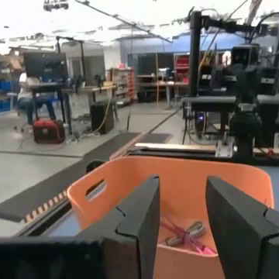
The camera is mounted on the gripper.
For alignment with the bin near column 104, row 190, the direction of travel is left.
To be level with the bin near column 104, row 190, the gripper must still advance 29.1 cm.
